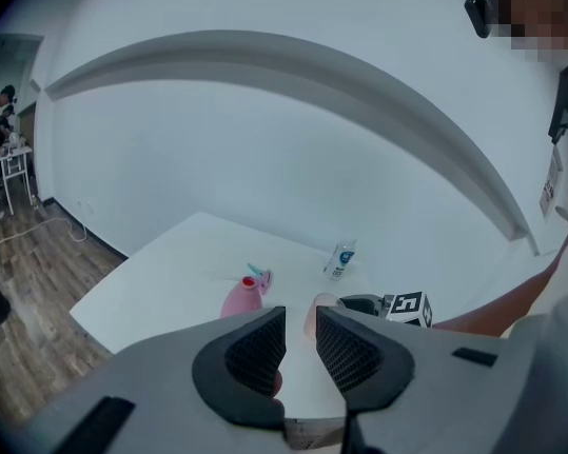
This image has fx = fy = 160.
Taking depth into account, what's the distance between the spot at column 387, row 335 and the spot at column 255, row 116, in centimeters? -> 74.6 centimeters
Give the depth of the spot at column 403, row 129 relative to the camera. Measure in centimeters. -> 50.4 centimeters
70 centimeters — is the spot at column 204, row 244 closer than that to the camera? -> yes
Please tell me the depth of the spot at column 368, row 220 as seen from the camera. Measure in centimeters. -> 67.6 centimeters
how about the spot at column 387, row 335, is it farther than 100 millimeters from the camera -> no
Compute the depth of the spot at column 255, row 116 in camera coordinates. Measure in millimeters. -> 581 millimeters
